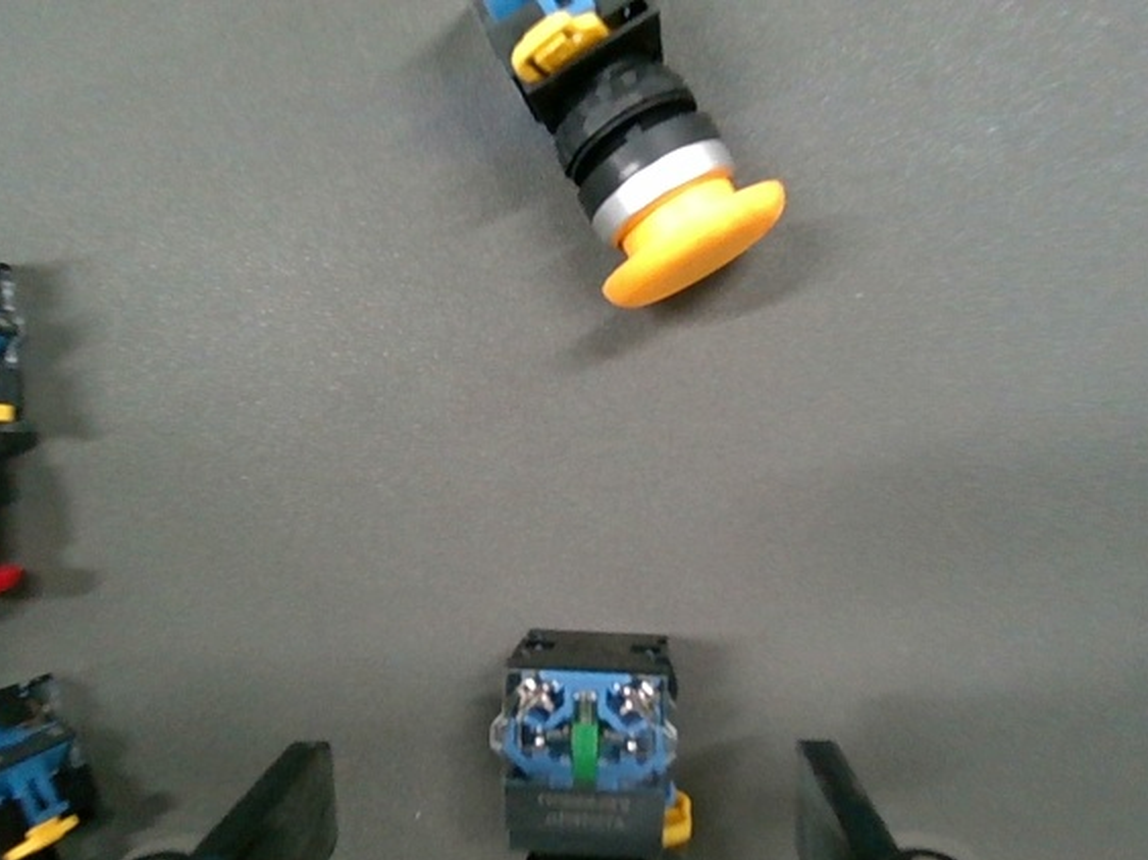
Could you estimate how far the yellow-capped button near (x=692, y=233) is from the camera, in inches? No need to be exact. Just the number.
6
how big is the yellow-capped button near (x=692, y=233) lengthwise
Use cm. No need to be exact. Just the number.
4
